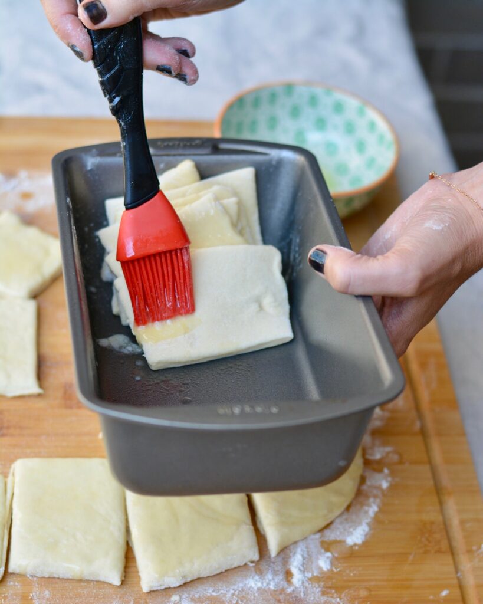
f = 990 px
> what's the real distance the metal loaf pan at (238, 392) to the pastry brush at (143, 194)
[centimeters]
Roughly 10.9 centimeters.
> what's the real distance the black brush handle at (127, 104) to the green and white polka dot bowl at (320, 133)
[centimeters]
Roughly 27.5 centimeters.
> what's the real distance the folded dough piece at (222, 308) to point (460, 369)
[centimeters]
Roughly 18.3 centimeters.
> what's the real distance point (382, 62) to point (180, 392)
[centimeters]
Roughly 44.6 centimeters.
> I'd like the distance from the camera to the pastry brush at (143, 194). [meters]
The pastry brush at (143, 194) sits about 0.478 meters away.
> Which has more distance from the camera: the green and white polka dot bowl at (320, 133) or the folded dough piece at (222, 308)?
Farther: the green and white polka dot bowl
